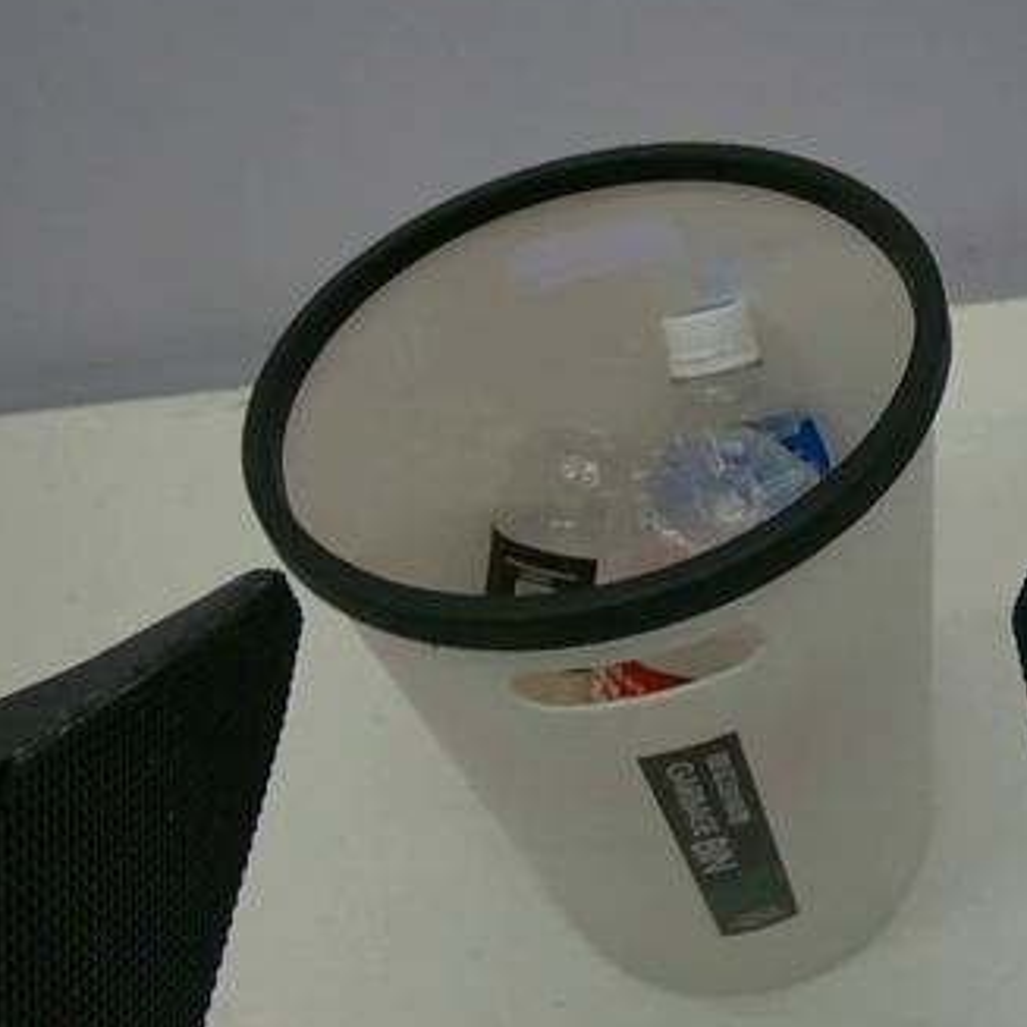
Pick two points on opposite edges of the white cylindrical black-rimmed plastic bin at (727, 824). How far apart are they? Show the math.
Physical span ~ 26.5 cm
Edge pixels: (576, 925), (607, 153)
Span in the image = sqrt((607 - 576)**2 + (925 - 153)**2) = 773 px
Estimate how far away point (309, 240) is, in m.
0.736
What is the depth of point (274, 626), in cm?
14.3
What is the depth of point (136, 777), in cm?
10.5
